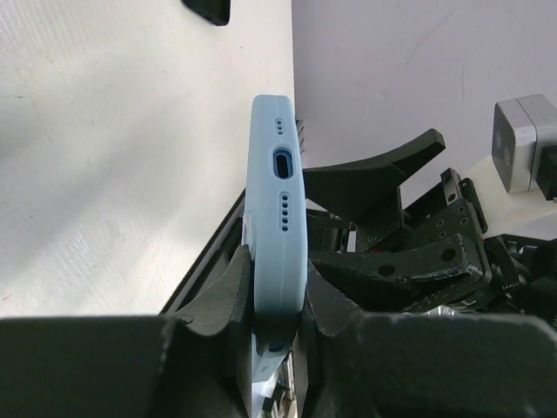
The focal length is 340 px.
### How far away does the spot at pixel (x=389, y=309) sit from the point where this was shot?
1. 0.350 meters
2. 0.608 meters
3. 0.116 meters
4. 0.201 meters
4

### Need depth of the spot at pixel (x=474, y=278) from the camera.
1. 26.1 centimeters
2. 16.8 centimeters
2

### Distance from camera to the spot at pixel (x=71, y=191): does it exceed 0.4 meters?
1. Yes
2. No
2

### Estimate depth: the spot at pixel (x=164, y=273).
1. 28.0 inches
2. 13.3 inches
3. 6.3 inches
2

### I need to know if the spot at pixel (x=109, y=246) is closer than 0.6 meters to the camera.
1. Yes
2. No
1

